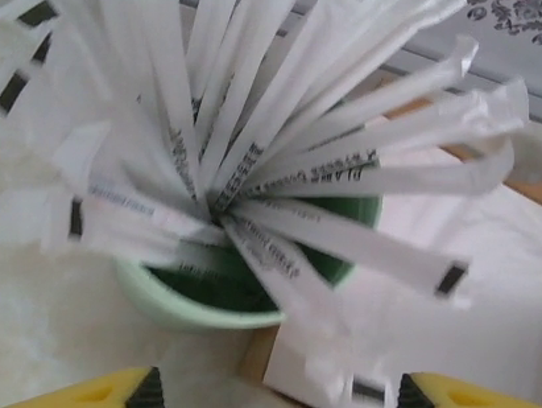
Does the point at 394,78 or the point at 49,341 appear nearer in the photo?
the point at 49,341

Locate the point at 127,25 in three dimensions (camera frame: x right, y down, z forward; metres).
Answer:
(-0.043, -0.053, 0.154)

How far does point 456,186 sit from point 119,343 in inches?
8.81

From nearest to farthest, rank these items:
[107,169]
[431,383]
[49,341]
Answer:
1. [431,383]
2. [107,169]
3. [49,341]

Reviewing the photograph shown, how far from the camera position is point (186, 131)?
0.642 ft

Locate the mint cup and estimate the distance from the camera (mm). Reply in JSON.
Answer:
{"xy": [161, 289], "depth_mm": 172}

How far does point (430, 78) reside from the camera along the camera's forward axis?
0.567 feet

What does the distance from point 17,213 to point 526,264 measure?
0.351 m

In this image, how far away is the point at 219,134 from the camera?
20.8 cm

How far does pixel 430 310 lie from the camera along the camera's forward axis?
1.127 feet

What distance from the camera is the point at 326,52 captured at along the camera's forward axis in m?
0.173

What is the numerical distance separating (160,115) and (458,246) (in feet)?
0.825

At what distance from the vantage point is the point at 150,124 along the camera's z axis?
0.184m

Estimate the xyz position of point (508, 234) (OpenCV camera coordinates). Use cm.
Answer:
(17.4, 2.2, 37.5)

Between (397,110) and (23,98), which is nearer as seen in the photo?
(23,98)

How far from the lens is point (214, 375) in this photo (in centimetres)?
31.7

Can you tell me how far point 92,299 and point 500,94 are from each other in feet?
0.821

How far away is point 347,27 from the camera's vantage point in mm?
164
